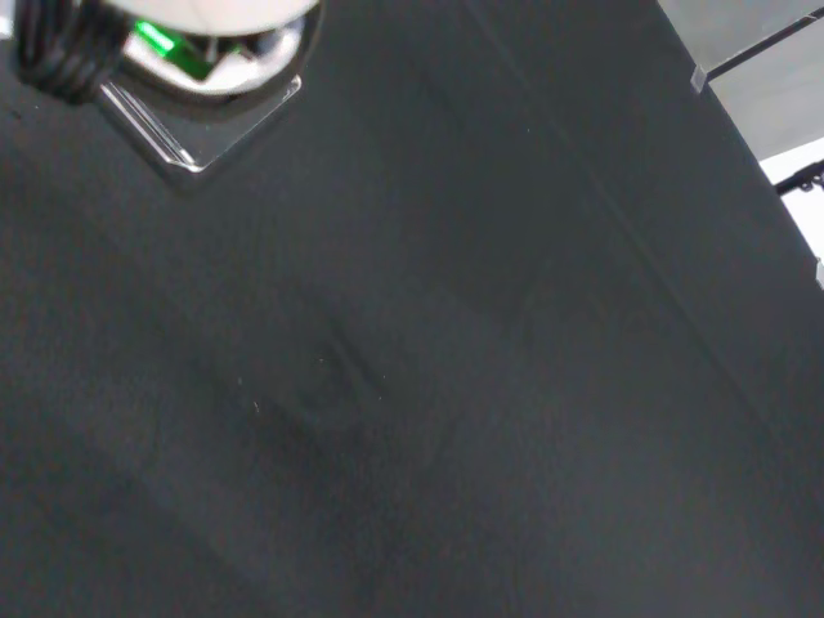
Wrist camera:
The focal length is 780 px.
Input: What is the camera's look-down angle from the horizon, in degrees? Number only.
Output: 43
